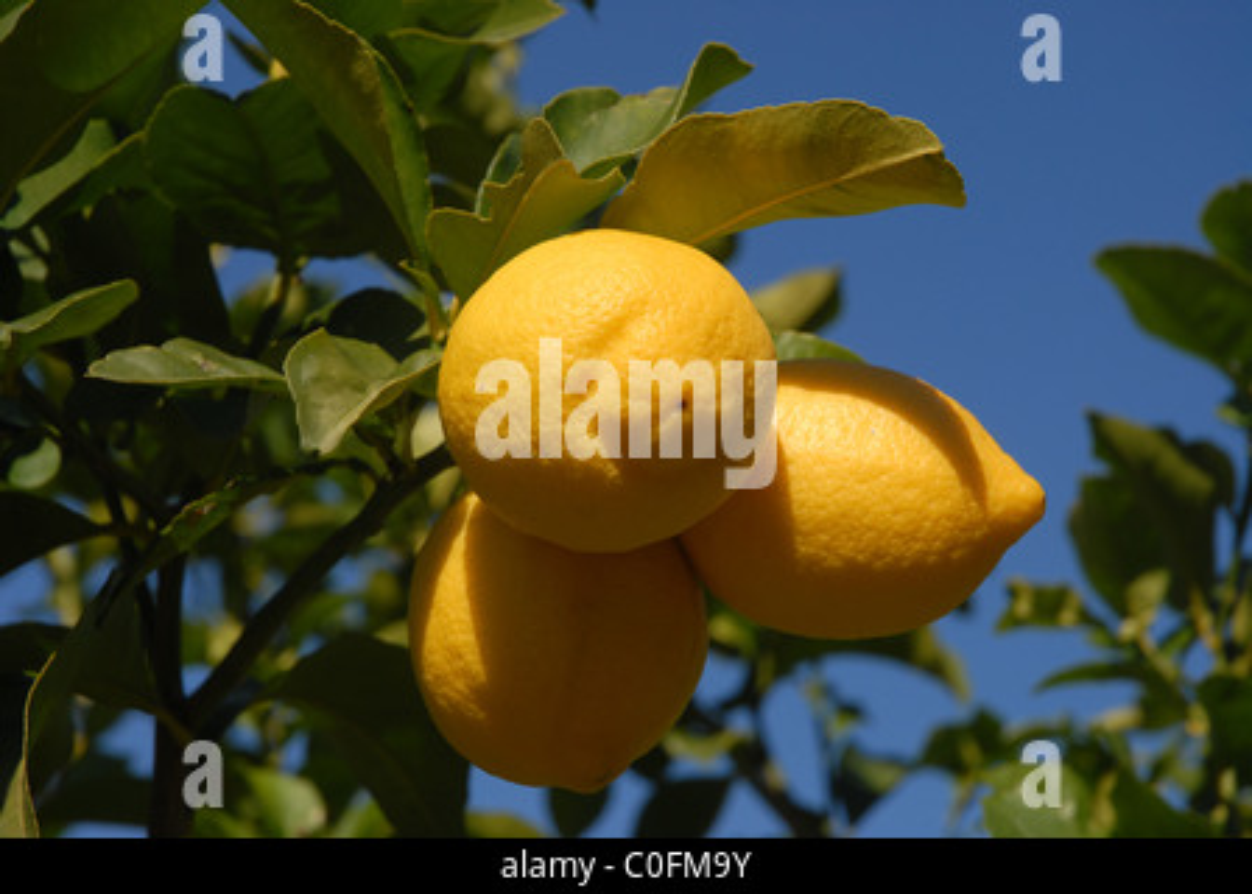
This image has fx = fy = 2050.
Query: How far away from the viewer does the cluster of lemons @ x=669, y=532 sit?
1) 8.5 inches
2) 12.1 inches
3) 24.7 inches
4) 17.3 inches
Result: 4
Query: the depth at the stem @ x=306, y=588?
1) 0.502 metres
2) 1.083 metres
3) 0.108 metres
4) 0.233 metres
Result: 1
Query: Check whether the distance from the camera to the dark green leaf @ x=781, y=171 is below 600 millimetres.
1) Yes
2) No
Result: 1
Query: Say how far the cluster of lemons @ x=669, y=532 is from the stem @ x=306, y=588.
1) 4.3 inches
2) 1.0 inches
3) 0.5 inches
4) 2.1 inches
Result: 1
